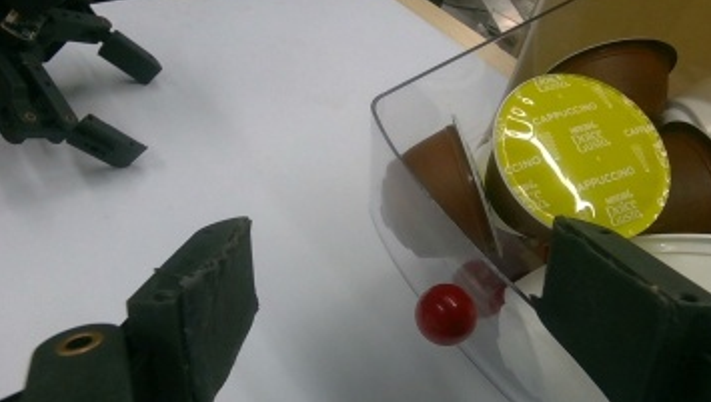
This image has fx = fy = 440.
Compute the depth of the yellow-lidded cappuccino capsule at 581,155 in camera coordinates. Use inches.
4.5
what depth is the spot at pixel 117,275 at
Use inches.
9.4
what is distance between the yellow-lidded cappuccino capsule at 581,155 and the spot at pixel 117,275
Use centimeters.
23.5
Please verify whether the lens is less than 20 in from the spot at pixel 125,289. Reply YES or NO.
YES
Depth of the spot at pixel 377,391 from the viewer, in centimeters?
22.0
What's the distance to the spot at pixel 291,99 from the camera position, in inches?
14.3
